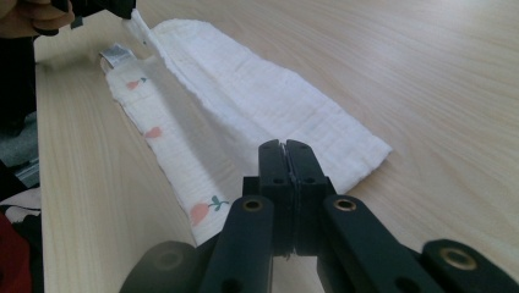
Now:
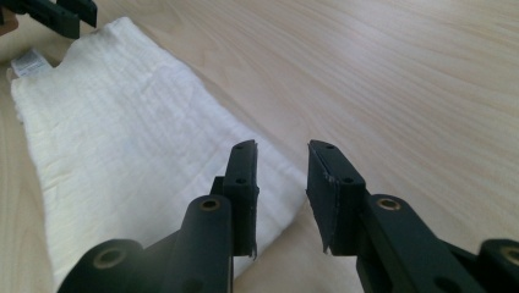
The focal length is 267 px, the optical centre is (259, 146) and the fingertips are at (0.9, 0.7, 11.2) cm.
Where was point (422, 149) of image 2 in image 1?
[462, 129]
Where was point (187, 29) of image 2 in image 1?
[248, 35]
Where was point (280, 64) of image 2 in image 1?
[334, 64]
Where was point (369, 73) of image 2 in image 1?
[410, 73]
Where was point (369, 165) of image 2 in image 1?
[417, 139]
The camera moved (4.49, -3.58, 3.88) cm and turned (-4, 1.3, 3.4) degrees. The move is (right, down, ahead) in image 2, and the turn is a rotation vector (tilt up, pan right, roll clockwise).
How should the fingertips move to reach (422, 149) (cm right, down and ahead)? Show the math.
Same point in image 1: (462, 129)
Lens distortion: small
Corrected for the turn = (462, 129) rotated by (4, -1.3, -3.4) degrees = (452, 99)
Shift in y = 99 - 149 = -50 px
Pixels from centre = 99 - 146 = -47 px
Depth = (focal length * move down - pixels from centre * move ahead) / shift = (267 * (-3.58) - (-47) * 3.88) / (-50) = (-955.86 - (-182.36)) / (-50) = -773.5 / (-50) = 15.5 cm
Right of the camera = (x - centre x) * depth / focal length = (422 - 259) * 15.5 / 267 = 9.5 cm
Down from the camera = (y - centre y) * depth / focal length = (149 - 146) * 15.5 / 267 = 0.2 cm
Offset = (right, down, depth) - fingertips = (9.5, 0.2, 15.5) - (0.9, 0.7, 11.2) = (8.6, -0.5, 4.3) cm
Between the fingers? no
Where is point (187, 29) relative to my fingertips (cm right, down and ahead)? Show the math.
Same point in image 1: (248, 35)
Lens distortion: small
Corrected for the turn = (248, 35) rotated by (4, -1.3, -3.4) degrees = (234, 13)
Shift in x = 234 - 187 = 47 px
Pixels from centre = 234 - 259 = -25 px
Depth = (focal length * move right - pixels from centre * move ahead) / shift = (267 * 4.49 - (-25) * 3.88) / 47 = (1198.83 - (-97)) / 47 = 1295.83 / 47 = 27.6 cm
Right of the camera = (x - centre x) * depth / focal length = (187 - 259) * 27.6 / 267 = -7.4 cm
Down from the camera = (y - centre y) * depth / focal length = (29 - 146) * 27.6 / 267 = -12.1 cm
Offset = (right, down, depth) - fingertips = (-7.4, -12.1, 27.6) - (0.9, 0.7, 11.2) = (-8.3, -12.8, 16.4) cm
Between the fingers? no
